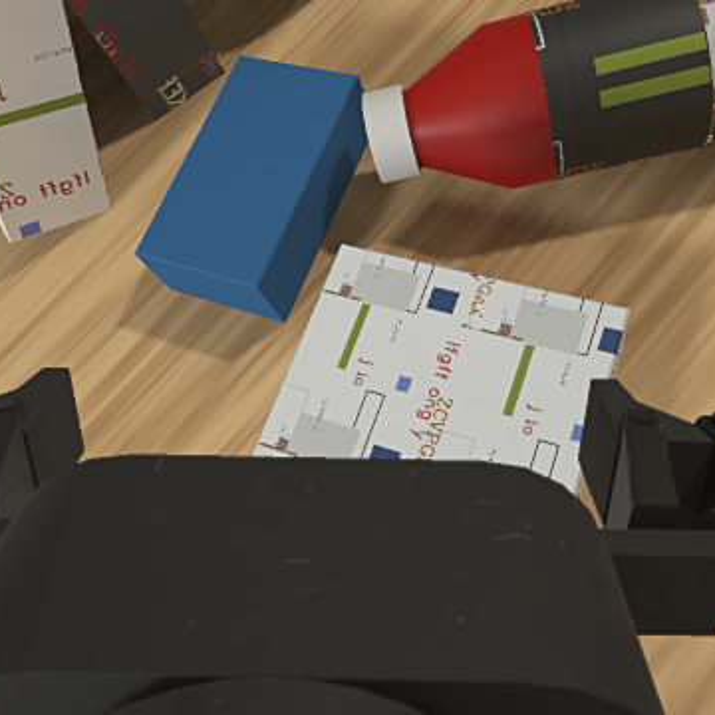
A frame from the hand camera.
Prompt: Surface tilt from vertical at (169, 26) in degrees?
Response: 0

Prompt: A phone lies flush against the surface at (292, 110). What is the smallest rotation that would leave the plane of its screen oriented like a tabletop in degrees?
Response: 0

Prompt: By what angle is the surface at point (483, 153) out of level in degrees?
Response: 74

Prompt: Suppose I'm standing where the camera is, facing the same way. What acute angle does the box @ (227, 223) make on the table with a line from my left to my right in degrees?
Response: 67

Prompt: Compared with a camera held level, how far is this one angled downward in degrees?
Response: 63

